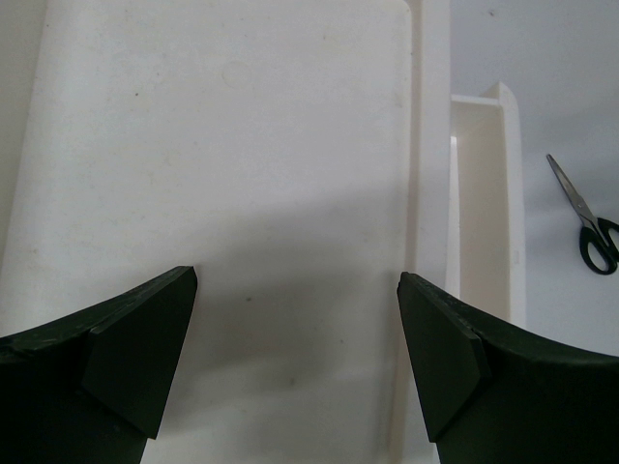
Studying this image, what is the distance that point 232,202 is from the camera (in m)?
0.165

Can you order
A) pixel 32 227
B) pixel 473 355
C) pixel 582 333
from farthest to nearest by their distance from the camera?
pixel 582 333
pixel 32 227
pixel 473 355

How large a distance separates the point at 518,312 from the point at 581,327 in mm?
235

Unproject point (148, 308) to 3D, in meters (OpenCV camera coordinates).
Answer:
(-0.047, 0.021, 0.110)

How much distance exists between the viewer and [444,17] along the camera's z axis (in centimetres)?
17.8

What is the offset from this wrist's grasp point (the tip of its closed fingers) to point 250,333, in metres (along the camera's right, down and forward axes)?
(-0.019, 0.025, 0.011)

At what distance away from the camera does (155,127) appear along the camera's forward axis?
16.3 cm

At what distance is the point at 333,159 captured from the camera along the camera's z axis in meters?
0.172

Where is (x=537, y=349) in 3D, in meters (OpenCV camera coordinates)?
(0.043, 0.022, 0.071)

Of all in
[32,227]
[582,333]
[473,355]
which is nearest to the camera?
[473,355]

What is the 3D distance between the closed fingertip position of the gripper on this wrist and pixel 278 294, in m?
0.018

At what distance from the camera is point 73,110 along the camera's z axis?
0.523 feet

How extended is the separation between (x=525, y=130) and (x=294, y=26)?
0.388 meters

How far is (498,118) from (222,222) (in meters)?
0.243

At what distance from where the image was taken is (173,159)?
0.163 meters

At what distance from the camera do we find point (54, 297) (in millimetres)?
151

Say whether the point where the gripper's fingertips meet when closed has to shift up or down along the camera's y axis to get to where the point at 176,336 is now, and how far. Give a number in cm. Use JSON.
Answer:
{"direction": "down", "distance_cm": 1.9}

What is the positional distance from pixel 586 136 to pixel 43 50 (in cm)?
55.2

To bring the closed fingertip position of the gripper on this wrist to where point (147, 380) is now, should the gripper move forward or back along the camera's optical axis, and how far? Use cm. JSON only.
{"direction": "back", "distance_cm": 4.0}

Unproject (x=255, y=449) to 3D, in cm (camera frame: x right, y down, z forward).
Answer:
(-2.2, 8.9, 15.6)

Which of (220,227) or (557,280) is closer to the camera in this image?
(220,227)

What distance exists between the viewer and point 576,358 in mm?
63

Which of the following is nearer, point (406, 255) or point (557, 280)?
point (406, 255)

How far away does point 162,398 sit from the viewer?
0.121 m

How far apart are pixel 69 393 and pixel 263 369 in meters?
0.093

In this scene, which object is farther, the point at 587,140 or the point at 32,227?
the point at 587,140

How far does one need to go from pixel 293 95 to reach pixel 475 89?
0.363 metres
